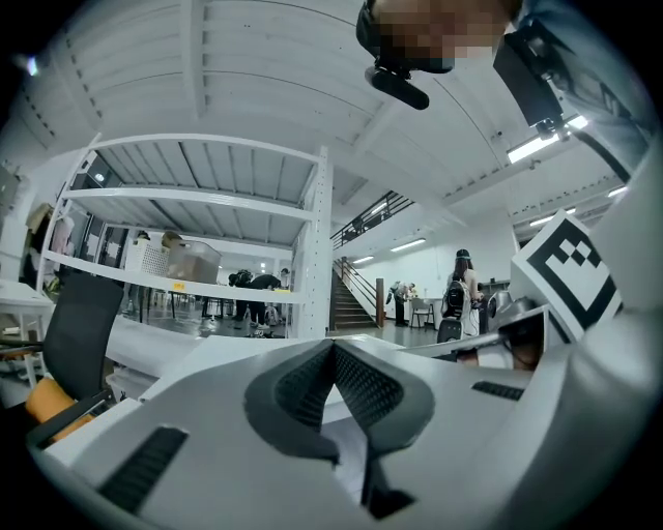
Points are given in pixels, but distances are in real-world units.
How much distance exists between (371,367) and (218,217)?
3.659 ft

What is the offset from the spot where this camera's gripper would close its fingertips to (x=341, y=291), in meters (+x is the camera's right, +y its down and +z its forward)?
(0.266, 0.633, 4.017)

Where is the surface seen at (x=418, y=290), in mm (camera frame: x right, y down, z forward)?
(2349, 666, 3884)

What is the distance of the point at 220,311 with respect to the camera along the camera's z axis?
10.951ft

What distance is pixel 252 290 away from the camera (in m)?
0.628

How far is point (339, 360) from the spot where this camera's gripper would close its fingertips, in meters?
0.018

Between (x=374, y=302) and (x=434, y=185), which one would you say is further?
(x=374, y=302)

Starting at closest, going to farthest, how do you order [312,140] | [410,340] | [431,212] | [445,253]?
1. [312,140]
2. [410,340]
3. [431,212]
4. [445,253]

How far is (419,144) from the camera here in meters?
1.559

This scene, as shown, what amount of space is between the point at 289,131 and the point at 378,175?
4.129 feet

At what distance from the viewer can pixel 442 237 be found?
347.9cm

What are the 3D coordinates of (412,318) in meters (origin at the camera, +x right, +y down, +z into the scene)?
(1.983, 1.278, 3.439)

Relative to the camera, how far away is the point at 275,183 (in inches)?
44.10

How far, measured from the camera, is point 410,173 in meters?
2.091

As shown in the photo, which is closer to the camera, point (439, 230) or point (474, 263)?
point (474, 263)

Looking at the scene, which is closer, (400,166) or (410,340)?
(400,166)

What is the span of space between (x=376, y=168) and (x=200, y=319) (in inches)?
169.20

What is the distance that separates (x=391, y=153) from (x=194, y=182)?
230.0 centimetres

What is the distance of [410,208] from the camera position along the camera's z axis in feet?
10.470

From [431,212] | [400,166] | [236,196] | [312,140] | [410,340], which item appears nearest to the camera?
[236,196]

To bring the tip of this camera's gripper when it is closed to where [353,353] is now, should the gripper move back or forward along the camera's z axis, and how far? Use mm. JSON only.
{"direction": "back", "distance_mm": 26}

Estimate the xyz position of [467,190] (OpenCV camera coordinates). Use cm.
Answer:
(237.2, -130.5, 204.8)

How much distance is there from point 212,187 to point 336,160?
1388 mm

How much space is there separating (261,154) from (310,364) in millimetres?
1146

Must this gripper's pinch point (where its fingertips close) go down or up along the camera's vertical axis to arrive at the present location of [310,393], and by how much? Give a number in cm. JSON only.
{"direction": "down", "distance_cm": 2.3}

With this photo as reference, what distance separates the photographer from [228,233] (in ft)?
3.520

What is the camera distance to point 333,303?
3.495 metres
